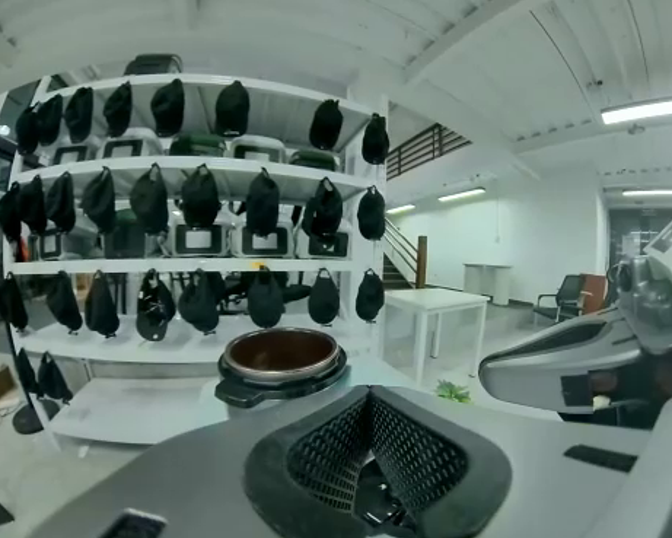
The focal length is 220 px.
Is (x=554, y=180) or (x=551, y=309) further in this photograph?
(x=554, y=180)

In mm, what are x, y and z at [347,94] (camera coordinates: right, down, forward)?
(62, -1543, 1667)

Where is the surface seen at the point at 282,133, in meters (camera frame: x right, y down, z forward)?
(-0.369, -0.886, 1.329)

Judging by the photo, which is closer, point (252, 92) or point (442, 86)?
point (252, 92)

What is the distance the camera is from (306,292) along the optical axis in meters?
2.032

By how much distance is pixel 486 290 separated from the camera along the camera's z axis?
3.608m

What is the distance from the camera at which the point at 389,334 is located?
6.948ft

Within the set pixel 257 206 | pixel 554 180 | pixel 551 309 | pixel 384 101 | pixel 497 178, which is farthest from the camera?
pixel 497 178

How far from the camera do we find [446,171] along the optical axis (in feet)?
12.956

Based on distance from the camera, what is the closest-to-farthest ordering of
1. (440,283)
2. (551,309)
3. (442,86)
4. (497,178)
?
1. (442,86)
2. (551,309)
3. (497,178)
4. (440,283)

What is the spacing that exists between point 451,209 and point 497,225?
1.221 m

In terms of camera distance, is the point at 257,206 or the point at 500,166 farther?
the point at 500,166

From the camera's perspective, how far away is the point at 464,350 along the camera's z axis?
86.75 inches

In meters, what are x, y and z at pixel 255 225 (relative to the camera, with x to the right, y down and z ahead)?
(-0.328, -0.178, 0.885)

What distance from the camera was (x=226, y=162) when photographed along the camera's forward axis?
0.842 metres

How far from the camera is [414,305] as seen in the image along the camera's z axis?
1.416 meters

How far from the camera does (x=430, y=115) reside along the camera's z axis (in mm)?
1964

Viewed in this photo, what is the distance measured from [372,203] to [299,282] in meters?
1.414

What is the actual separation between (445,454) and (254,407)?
34.0cm

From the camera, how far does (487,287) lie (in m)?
3.595

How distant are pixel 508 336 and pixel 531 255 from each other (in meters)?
1.731

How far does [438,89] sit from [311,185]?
197.1 centimetres

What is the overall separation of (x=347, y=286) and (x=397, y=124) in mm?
4063
